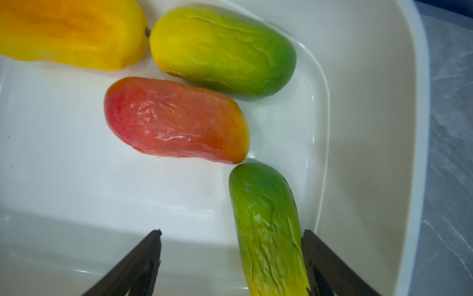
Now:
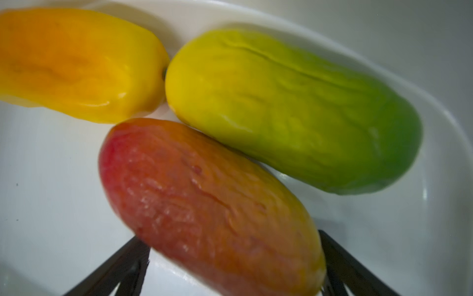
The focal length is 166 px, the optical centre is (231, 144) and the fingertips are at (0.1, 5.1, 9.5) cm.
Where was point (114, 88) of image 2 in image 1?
[113, 36]
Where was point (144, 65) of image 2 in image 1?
[134, 21]
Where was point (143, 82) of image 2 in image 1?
[133, 34]
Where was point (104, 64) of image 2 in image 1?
[105, 18]
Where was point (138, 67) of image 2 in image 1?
[130, 23]
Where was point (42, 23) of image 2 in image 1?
out of view
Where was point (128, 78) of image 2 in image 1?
[123, 29]
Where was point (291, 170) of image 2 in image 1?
[232, 83]
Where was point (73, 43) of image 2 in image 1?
[80, 3]
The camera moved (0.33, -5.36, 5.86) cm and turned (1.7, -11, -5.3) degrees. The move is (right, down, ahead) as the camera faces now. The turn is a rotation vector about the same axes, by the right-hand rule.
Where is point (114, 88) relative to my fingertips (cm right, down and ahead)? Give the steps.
Match in image 1: (113, 36)
Lens distortion: small
With the camera's turn undone = (113, 36) rotated by (-1.7, 11, 5.3) degrees = (166, 45)
Parallax in x = 166 - 114 = 52 px
Pixels from centre = 166 - 231 = -65 px
Depth = (focal length · move right - pixels from centre · move ahead) / parallax = (166 · 0.33 - (-65) · 5.86) / 52 = (54.78 - (-380.9)) / 52 = 435.68 / 52 = 8.4 cm
Right of the camera ≈ -5.9 cm
Down from the camera ≈ -2.6 cm
Offset = (right, down, depth) - fingertips = (-5.9, -2.6, 8.4) - (0.1, 5.1, 9.5) = (-6.0, -7.7, -1.1) cm
Between the fingers? no
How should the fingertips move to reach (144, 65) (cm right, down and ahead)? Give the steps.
Match in image 1: (134, 21)
Lens distortion: small
With the camera's turn undone = (134, 21) rotated by (-1.7, 11, 5.3) degrees = (184, 32)
Parallax in x = 184 - 144 = 40 px
Pixels from centre = 184 - 231 = -47 px
Depth = (focal length · move right - pixels from centre · move ahead) / parallax = (166 · 0.33 - (-47) · 5.86) / 40 = (54.78 - (-275.42)) / 40 = 330.2 / 40 = 8.3 cm
Right of the camera ≈ -4.3 cm
Down from the camera ≈ -3.6 cm
Offset = (right, down, depth) - fingertips = (-4.3, -3.6, 8.3) - (0.1, 5.1, 9.5) = (-4.4, -8.7, -1.2) cm
Between the fingers? no
